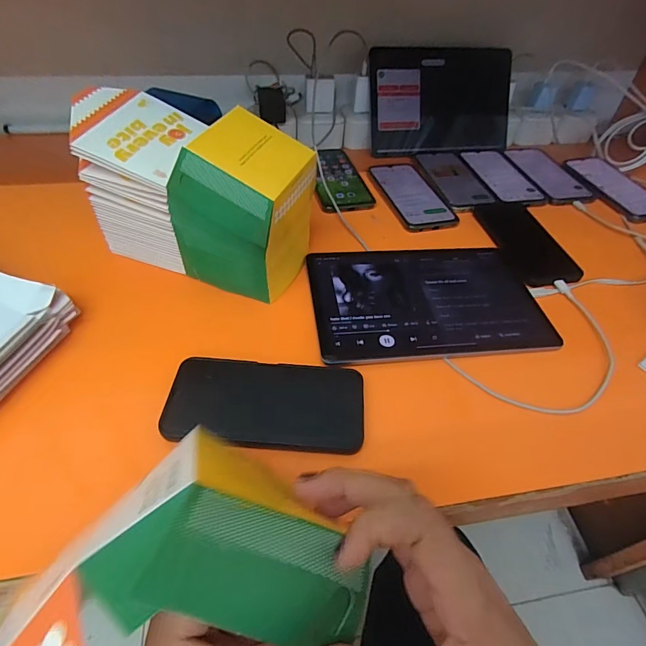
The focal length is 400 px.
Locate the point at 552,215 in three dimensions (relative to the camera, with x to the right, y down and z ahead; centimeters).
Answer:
(33.6, -15.7, 58.5)

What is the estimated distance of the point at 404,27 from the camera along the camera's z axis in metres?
0.642

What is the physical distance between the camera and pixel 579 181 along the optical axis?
63.4 centimetres

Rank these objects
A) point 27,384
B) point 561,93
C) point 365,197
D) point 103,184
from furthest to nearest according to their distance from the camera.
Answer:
point 561,93
point 365,197
point 103,184
point 27,384

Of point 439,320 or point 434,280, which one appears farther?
point 434,280

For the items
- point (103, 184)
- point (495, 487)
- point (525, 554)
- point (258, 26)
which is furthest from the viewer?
point (525, 554)

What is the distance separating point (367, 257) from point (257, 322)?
0.544 feet

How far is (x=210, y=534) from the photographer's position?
5.90 inches

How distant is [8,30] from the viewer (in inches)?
23.71

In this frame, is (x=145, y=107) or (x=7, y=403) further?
(x=145, y=107)

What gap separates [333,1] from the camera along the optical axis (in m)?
0.607

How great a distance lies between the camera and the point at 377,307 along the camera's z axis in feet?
1.405

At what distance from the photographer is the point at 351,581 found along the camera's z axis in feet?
0.572

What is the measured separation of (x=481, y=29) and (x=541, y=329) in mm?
542

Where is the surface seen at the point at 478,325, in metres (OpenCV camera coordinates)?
(0.162, 0.003, 0.419)

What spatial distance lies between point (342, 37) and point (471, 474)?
644 millimetres

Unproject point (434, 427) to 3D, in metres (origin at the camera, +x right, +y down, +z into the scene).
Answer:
(0.095, 0.089, 0.341)

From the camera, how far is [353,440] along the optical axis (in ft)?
1.072

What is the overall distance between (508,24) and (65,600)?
0.873 metres

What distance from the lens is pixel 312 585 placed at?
0.533 feet

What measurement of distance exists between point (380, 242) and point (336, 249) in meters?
0.060

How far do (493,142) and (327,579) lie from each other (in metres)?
0.745

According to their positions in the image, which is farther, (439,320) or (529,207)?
(529,207)
